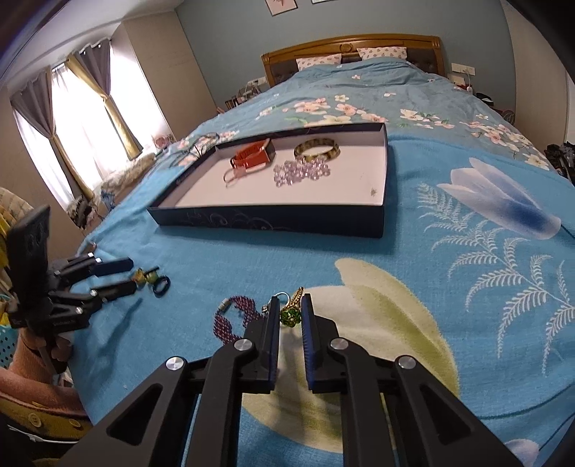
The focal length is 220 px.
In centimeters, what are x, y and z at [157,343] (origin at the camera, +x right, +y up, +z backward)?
(-11.0, -8.0, -15.0)

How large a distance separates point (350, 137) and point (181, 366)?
1.025ft

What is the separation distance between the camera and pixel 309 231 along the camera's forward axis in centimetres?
18.3

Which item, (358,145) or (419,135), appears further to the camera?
(419,135)

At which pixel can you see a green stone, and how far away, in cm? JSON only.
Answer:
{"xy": [289, 316], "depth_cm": 12.6}

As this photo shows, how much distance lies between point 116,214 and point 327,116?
611 mm

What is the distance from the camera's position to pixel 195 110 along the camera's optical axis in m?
2.20

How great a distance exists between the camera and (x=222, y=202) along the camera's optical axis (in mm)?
265

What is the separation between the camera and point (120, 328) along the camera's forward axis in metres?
0.17

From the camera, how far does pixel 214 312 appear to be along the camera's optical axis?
158mm

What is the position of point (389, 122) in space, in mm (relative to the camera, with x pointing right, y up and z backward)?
(288, 362, -508)

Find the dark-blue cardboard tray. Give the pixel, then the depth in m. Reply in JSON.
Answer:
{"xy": [273, 221], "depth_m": 0.189}

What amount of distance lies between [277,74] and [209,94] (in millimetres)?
1100

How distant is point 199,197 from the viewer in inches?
11.70

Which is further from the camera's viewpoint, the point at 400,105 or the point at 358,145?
the point at 400,105

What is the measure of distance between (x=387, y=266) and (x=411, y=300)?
3.1 centimetres

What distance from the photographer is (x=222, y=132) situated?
97.3 centimetres

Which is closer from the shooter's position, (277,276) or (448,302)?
(448,302)

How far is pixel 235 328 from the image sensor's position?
0.14 m
